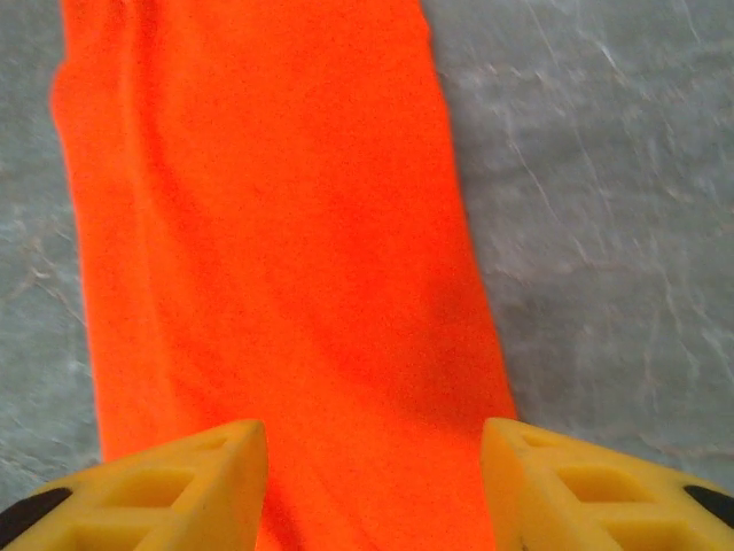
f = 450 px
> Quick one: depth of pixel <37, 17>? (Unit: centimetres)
I'd say 24 centimetres.
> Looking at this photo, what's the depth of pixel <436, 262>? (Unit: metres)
It's 0.16 metres away.
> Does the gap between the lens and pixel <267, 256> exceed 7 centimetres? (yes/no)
Yes.
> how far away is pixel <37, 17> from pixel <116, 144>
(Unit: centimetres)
Somewhere around 10 centimetres.
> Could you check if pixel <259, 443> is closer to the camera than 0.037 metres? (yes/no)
No.
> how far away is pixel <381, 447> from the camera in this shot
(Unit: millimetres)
Roughly 151 millimetres from the viewpoint.
